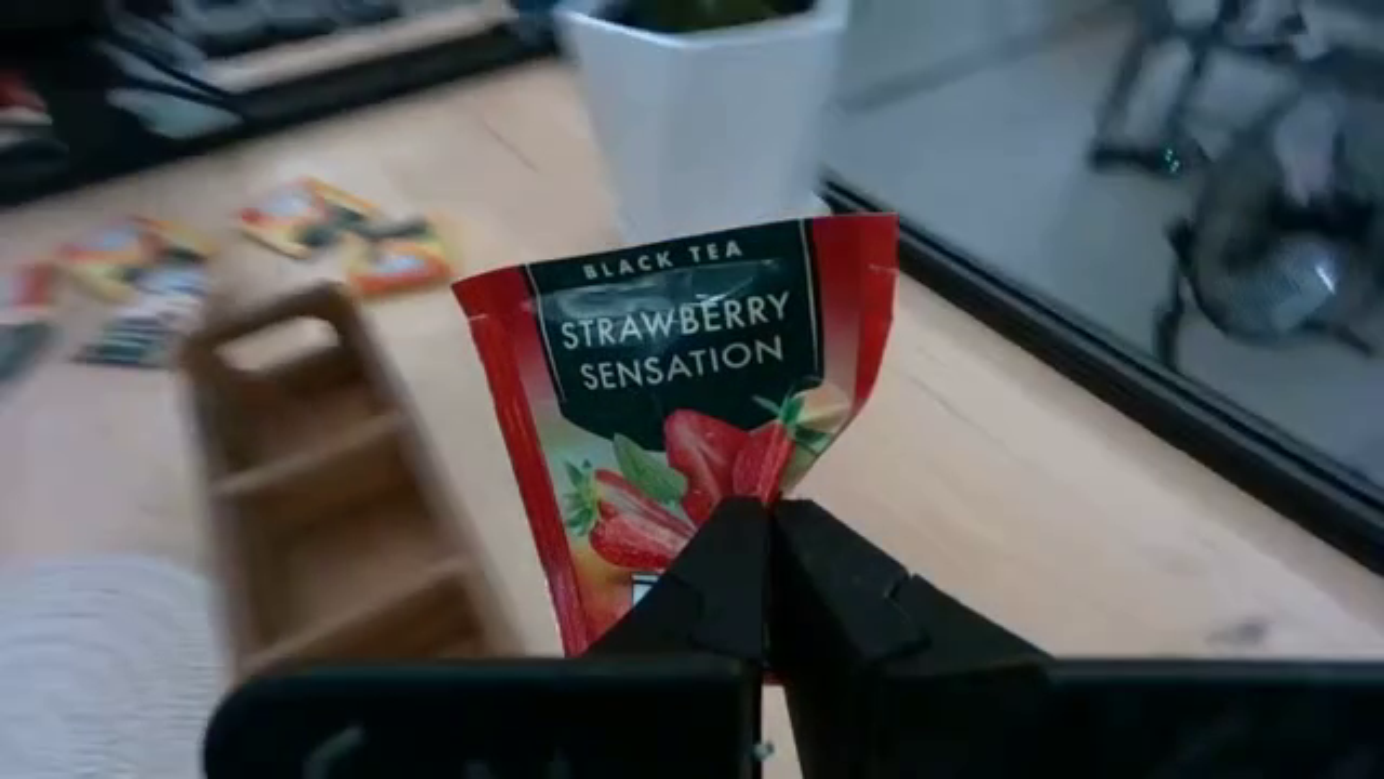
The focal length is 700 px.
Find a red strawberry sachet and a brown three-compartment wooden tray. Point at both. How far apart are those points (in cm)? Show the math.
Red strawberry sachet: at (680, 353), depth ≈ 11.4 cm
Brown three-compartment wooden tray: at (353, 583), depth ≈ 27.2 cm
Gap in the image plane ≈ 15.5 cm
Depth gap = 27.2 - 11.4 = 15.8 cm
Distance = sqrt(gap in the image plane^2 + depth gap^2) = sqrt(15.5^2 + 15.8^2) = 22.1 cm
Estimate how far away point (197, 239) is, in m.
0.444
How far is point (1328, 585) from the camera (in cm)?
26.6
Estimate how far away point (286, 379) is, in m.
0.334
